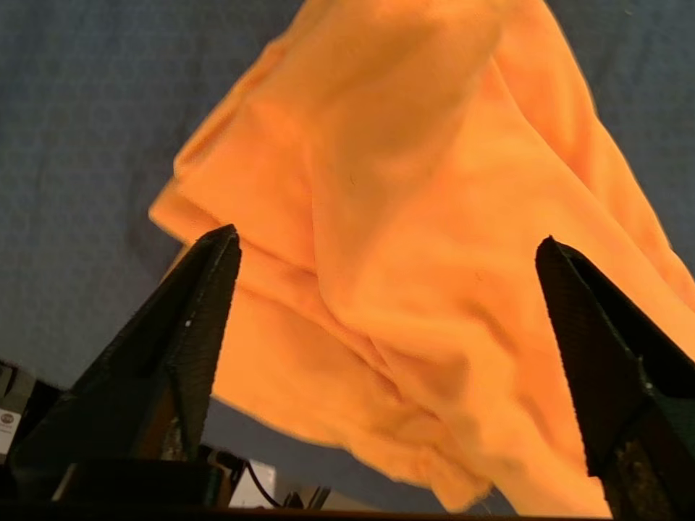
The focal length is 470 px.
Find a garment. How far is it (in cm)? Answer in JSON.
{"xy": [402, 149], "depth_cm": 14.6}
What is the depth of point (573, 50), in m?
0.192
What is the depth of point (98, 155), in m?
0.171
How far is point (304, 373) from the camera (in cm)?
19.2
